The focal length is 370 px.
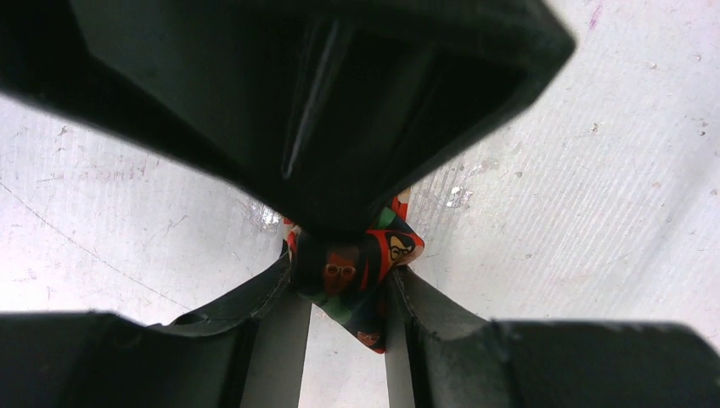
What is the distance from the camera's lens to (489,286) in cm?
17.2

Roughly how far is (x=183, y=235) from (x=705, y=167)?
225 mm

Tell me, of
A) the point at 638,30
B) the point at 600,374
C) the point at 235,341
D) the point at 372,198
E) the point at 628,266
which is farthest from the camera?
the point at 628,266

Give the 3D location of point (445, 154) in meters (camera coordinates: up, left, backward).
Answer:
(0.010, -0.016, -0.068)

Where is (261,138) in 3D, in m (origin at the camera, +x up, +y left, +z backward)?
(0.013, 0.018, -0.068)

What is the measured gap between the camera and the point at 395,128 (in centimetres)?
6.8

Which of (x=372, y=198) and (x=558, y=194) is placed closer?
(x=372, y=198)

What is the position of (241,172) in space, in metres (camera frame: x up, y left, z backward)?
(0.007, 0.024, -0.075)

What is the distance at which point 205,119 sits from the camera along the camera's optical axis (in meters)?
0.06

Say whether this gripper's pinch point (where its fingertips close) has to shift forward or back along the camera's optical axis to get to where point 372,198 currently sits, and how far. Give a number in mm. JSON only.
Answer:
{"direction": "back", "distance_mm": 61}

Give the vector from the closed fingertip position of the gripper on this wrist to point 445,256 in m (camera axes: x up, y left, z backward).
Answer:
(-0.004, -0.044, -0.016)

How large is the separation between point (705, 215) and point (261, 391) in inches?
7.92

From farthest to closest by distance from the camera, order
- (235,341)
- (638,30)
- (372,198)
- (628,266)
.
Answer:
(628,266)
(638,30)
(372,198)
(235,341)

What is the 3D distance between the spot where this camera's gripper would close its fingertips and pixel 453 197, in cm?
5.1

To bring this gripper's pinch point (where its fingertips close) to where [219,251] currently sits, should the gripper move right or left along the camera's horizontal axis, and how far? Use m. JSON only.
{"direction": "left", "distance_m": 0.055}

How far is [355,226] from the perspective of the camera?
9.9 cm

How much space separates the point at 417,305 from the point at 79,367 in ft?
0.21

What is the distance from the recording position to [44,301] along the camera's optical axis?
0.540ft

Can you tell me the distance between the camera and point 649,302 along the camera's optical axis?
0.18m

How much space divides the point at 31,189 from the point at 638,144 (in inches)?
9.81

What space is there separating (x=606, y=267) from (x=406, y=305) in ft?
0.45

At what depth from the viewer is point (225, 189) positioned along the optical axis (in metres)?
0.15

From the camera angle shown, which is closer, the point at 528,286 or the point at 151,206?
the point at 151,206

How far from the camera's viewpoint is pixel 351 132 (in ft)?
0.22

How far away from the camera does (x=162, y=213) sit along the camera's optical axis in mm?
153

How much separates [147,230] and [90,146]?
1.54 inches

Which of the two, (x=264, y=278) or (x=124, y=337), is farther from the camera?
(x=264, y=278)
